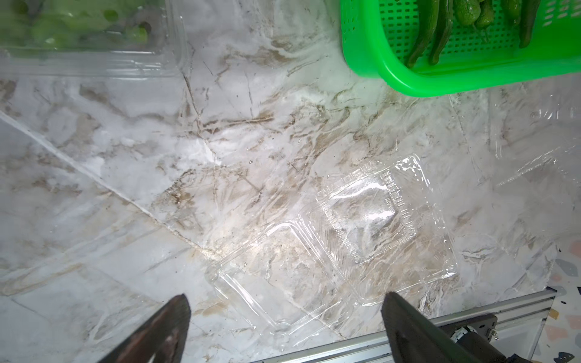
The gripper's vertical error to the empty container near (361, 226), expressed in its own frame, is 10 cm down.
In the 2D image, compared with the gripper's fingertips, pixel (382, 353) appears lower.
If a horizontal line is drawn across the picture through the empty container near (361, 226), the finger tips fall below it.
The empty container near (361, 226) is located 23 cm from the end effector's fingertips.
